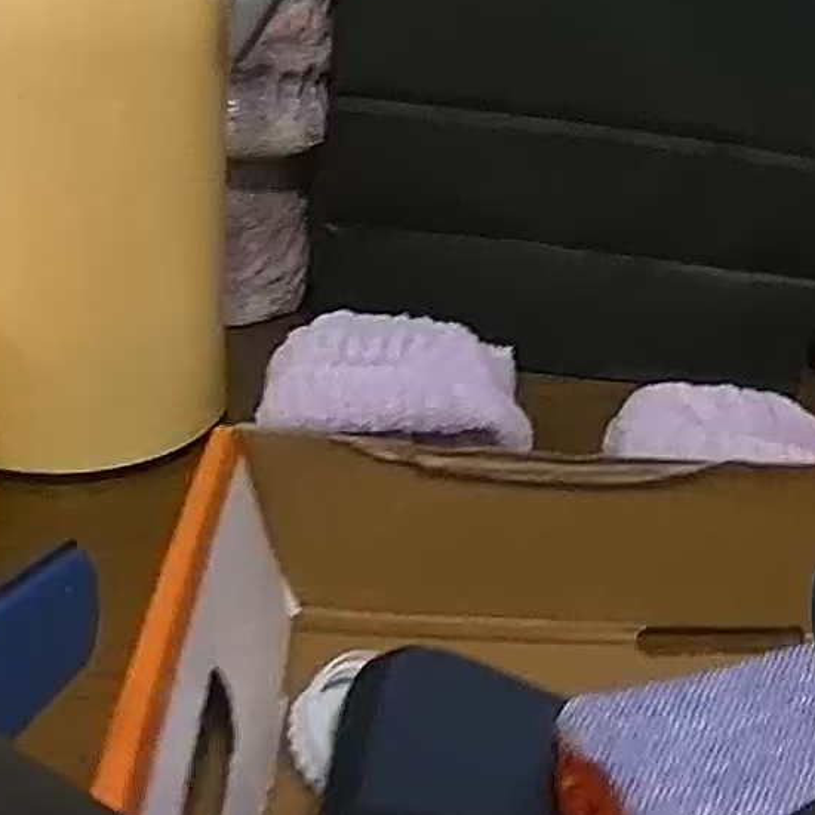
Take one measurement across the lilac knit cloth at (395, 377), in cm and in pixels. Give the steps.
Real span: about 9.7 cm
Edges: (269, 366), (515, 388)
Span in the image = sqrt((515 - 269)^2 + (388 - 366)^2) = 247 px
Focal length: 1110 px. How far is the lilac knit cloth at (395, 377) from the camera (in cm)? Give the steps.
Depth = focal length * real span / span in the image = 1110 * 9.7 / 247 = 43.6 cm
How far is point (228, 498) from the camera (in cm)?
29.3
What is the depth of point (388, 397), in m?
0.411
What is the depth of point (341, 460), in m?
0.322
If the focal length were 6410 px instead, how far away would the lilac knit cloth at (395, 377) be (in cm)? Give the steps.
Depth = focal length * real span / span in the image = 6410 * 9.7 / 247 = 251.7 cm
